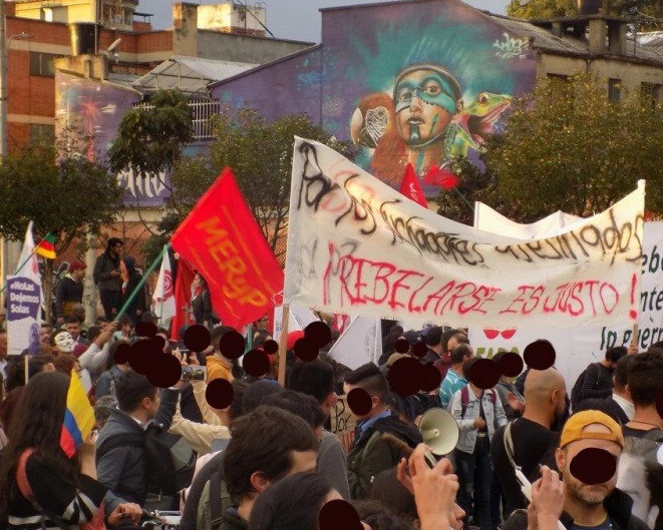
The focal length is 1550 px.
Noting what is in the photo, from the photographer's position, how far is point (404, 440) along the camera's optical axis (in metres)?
7.94

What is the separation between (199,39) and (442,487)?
58.6 meters

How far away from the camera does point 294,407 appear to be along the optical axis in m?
6.63

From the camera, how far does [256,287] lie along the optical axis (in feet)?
38.9

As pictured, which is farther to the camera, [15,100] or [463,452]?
[15,100]

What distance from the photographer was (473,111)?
41826 mm

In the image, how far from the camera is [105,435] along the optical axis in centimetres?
777

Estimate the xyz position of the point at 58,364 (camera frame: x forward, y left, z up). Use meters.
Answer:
(10.86, 1.90, -0.69)

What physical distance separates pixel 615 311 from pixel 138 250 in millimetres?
41505

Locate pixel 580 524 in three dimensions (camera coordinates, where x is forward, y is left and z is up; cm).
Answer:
(481, -78, -81)

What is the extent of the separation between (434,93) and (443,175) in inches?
100

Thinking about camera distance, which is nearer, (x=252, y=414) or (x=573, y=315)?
(x=252, y=414)

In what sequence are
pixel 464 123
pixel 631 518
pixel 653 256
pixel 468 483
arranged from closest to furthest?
1. pixel 631 518
2. pixel 468 483
3. pixel 653 256
4. pixel 464 123

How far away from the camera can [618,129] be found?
3384 cm

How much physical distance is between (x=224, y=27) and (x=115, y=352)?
55623 mm

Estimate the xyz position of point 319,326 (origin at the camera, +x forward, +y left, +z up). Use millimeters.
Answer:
(10940, 85, -432)

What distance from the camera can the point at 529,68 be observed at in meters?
41.4

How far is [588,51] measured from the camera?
4319 cm

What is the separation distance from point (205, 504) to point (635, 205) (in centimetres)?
571

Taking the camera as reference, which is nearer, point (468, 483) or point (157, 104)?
point (468, 483)

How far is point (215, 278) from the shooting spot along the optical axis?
39.1 feet

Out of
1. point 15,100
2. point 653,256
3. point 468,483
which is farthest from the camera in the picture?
point 15,100

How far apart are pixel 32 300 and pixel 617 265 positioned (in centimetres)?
573
